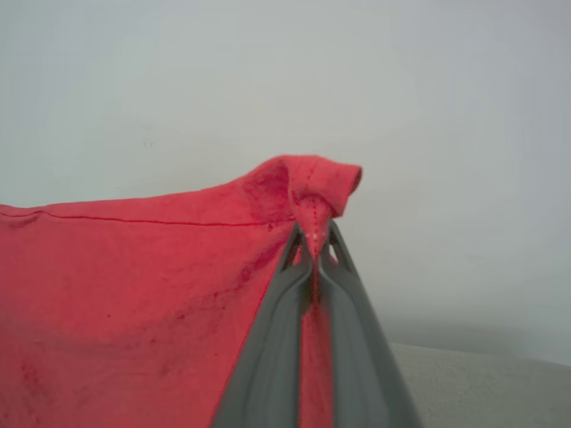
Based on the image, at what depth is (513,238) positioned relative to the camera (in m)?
0.424

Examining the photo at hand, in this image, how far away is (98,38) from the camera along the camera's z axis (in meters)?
0.447

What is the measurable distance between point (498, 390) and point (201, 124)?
0.573m

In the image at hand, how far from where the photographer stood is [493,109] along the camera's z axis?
355mm

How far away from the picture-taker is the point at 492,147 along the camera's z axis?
0.375 metres

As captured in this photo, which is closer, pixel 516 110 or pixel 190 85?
pixel 516 110

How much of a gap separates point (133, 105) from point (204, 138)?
127mm

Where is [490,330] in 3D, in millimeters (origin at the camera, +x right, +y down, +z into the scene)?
(397, 228, 525)

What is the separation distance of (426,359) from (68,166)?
0.717 m

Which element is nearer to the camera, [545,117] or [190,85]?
[545,117]

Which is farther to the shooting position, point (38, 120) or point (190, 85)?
point (38, 120)

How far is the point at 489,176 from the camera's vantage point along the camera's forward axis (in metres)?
0.392

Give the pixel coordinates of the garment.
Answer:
(112, 279)

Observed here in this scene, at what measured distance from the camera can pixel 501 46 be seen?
1.055 ft

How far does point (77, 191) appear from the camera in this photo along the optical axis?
611 millimetres

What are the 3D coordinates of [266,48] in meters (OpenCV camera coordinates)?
(-0.026, -0.228, 0.399)

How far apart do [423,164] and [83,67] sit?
0.551m

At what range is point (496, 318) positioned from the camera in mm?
507
